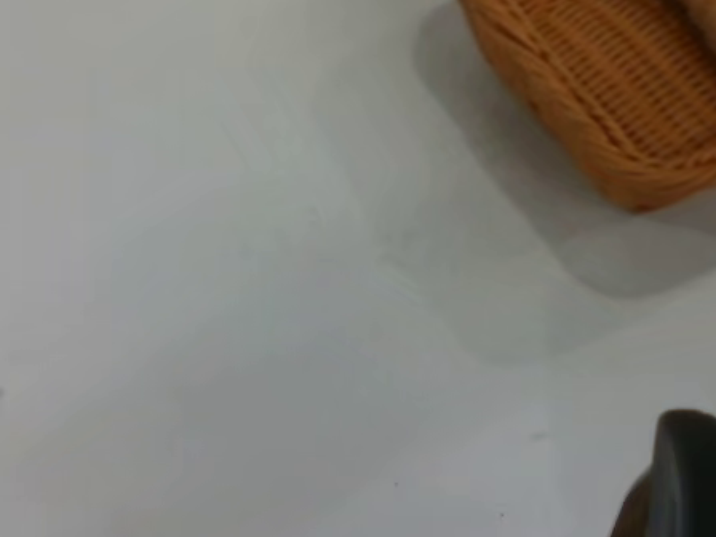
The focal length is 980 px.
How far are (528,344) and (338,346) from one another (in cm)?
9.0

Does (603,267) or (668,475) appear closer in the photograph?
(668,475)

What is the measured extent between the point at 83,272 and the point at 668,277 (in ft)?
0.947

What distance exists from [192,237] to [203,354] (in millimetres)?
65

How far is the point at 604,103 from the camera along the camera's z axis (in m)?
0.502

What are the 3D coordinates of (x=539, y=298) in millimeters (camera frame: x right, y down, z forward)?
(88, 14, 469)

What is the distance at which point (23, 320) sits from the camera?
493 mm

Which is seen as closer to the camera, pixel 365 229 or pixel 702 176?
pixel 702 176

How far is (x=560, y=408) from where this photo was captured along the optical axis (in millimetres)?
443

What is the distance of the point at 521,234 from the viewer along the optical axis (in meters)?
0.485

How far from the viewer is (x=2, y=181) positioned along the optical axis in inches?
20.91

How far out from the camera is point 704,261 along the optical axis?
0.468 metres

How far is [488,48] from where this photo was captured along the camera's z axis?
0.490 m

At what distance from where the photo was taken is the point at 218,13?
56.9cm

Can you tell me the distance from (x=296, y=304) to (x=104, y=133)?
0.150 m

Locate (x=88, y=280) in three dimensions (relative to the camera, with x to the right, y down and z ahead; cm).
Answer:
(-13.3, 0.6, 49.9)

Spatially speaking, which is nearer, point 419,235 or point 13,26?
point 419,235

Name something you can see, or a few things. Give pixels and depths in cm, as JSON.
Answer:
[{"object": "basket", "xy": [547, 56], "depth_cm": 42.4}]
